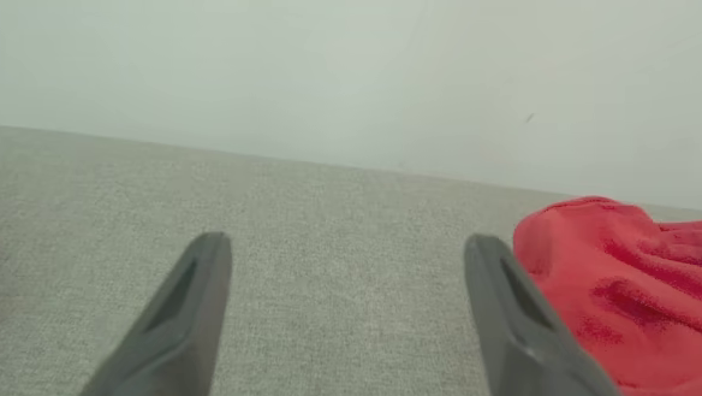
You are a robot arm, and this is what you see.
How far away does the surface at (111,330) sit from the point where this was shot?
about 0.233 m
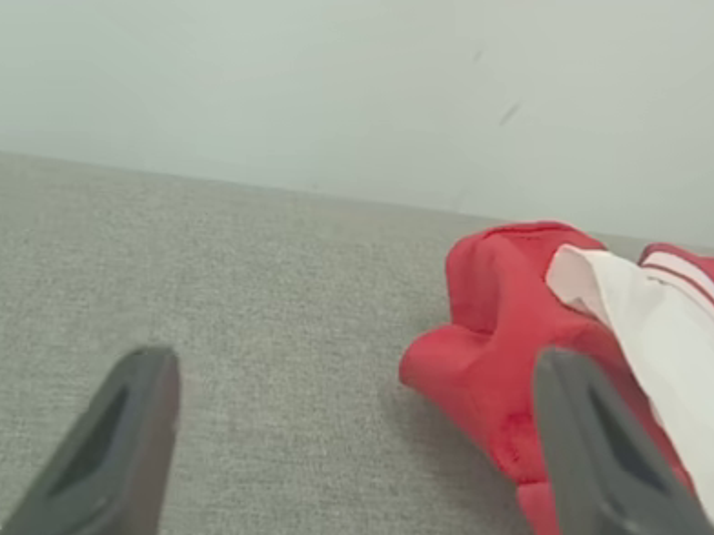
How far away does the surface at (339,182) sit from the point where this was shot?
about 0.612 m
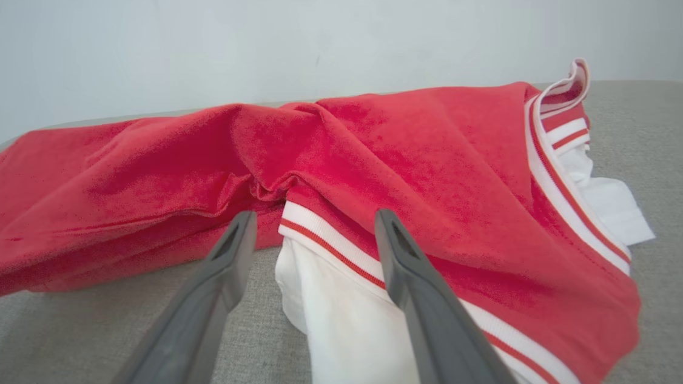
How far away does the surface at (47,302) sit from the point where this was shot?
about 0.175 m
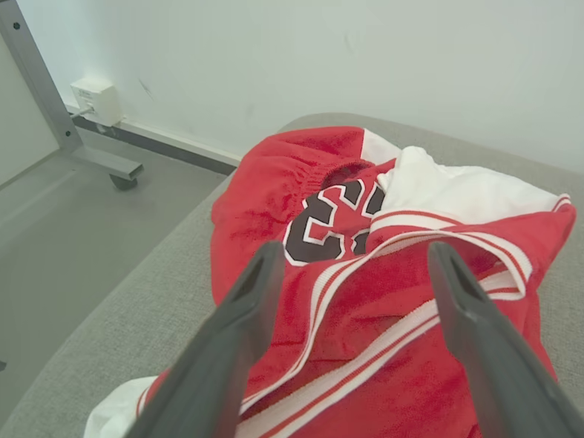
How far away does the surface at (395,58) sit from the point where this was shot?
about 0.536 m
